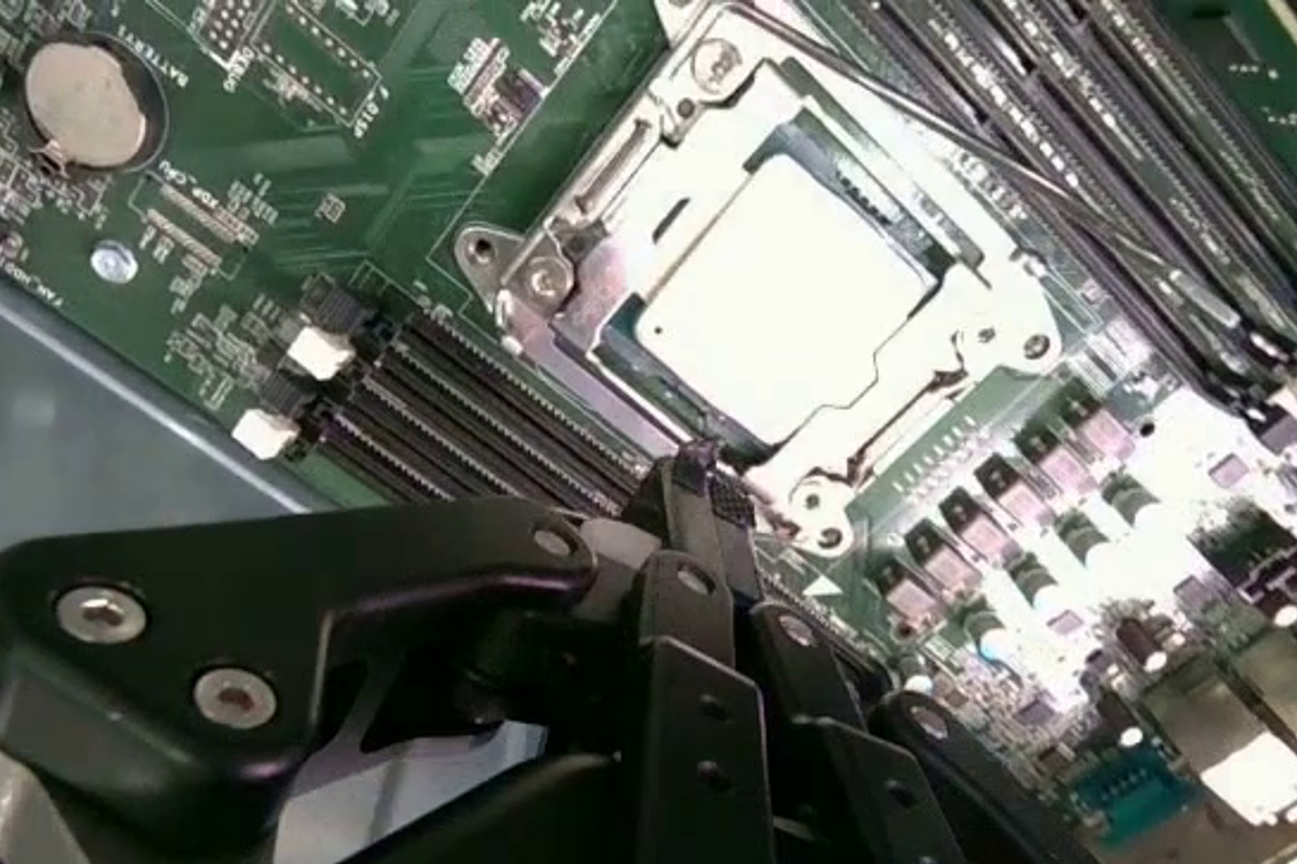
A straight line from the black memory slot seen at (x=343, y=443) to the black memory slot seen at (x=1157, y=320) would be 0.160 m long.
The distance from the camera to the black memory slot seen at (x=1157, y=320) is 0.179 m.
